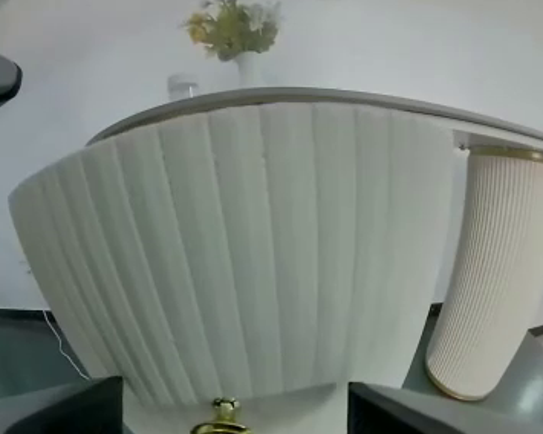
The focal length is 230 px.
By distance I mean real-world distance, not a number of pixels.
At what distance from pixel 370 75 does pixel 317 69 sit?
0.621ft

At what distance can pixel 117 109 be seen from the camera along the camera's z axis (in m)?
0.801

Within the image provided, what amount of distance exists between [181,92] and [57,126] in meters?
0.853

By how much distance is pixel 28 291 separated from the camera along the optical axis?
3.129 ft

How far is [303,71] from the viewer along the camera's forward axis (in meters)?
0.783

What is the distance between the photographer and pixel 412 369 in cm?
69.0

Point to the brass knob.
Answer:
[224, 431]

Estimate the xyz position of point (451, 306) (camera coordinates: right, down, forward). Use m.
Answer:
(0.573, 0.243, 0.603)

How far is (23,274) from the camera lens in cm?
93.0

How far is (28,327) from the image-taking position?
892 millimetres

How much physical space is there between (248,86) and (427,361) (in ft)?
3.391

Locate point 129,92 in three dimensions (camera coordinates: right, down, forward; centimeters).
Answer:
(-52.6, -51.6, 78.9)

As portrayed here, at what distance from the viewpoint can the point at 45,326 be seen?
0.912 metres

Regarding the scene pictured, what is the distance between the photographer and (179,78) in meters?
0.445
